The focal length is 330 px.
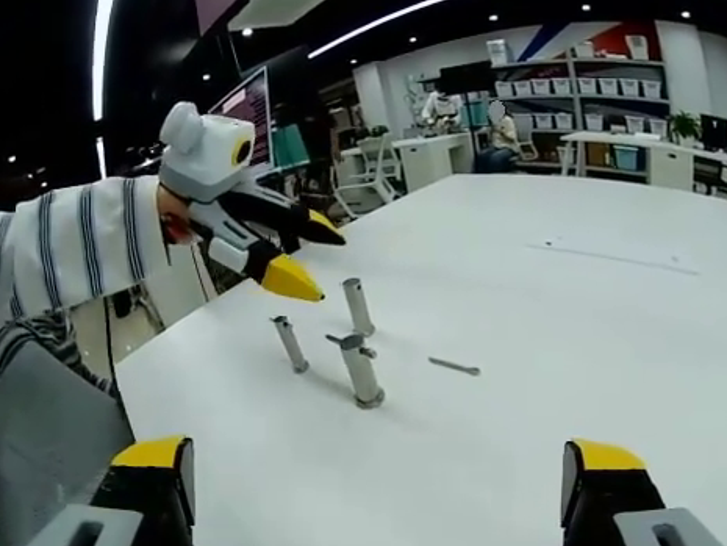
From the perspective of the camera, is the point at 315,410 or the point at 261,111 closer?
the point at 315,410

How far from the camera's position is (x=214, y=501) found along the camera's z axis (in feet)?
0.640

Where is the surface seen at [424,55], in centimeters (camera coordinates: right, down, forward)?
(110.2, -399.2, 504.8)

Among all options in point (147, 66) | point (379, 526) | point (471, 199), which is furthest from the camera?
point (147, 66)

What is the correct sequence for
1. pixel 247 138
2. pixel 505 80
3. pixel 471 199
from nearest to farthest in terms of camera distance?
pixel 247 138 < pixel 471 199 < pixel 505 80

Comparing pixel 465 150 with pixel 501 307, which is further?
pixel 465 150

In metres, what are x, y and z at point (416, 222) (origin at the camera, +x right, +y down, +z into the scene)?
(0.115, -0.110, 0.710)

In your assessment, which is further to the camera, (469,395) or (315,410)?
(315,410)

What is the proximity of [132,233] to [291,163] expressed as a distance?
1.741 metres

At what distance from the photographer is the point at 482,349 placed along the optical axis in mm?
299

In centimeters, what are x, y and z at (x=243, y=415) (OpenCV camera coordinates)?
(-11.7, 13.6, 28.5)

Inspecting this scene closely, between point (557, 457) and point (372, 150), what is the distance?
3.811 metres

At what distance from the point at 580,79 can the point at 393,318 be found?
514.3cm

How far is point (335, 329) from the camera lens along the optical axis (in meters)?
0.394

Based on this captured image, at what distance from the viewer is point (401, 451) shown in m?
0.217

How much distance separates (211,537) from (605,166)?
5198 millimetres

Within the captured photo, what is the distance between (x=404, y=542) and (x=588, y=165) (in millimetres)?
5142

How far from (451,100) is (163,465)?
4686mm

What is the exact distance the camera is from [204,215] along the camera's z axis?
0.808 feet

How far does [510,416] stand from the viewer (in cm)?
21.9

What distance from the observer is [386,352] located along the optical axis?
330mm

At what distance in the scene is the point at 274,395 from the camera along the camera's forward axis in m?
0.306

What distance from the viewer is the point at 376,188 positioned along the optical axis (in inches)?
90.38
